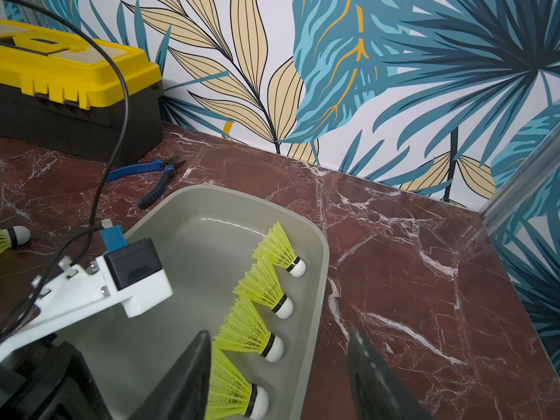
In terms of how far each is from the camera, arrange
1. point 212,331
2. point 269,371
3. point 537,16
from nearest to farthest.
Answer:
point 269,371 < point 212,331 < point 537,16

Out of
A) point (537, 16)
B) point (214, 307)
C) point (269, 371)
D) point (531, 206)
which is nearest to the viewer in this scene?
point (269, 371)

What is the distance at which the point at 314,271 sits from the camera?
1.120ft

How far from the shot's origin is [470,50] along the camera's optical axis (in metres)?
0.423

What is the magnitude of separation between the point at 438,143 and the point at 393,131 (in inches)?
3.83

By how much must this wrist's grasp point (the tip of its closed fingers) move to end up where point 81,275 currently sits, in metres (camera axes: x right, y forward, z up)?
(-0.138, 0.067, 0.007)

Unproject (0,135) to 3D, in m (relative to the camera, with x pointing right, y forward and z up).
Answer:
(-0.610, 0.505, 0.150)

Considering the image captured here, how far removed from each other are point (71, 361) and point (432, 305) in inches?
17.04

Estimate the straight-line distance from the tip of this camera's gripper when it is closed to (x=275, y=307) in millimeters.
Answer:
216

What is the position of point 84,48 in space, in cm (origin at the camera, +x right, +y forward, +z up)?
(-35.7, 42.3, 27.5)

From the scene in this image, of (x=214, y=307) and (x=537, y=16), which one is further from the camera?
(x=537, y=16)

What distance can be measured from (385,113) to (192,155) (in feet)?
1.461

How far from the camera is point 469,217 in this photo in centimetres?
53.2

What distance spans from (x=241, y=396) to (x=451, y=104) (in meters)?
0.586

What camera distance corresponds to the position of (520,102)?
44.6 cm

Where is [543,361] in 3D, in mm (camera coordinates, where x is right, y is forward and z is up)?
(363, 330, -195)

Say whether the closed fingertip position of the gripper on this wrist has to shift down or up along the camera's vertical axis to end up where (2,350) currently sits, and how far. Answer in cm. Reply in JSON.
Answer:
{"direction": "down", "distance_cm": 2.4}

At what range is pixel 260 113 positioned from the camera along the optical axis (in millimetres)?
592

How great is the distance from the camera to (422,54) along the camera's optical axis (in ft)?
1.455

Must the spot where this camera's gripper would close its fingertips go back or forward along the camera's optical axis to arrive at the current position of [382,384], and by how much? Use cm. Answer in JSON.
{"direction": "back", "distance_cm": 2.9}

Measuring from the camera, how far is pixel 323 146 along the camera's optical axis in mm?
598

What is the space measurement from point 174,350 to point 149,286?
0.150m

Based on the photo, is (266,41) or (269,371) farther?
(266,41)

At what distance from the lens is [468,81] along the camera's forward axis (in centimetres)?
44.9

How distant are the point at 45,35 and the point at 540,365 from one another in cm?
97.0

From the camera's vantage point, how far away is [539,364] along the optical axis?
0.326m

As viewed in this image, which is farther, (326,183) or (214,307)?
(326,183)
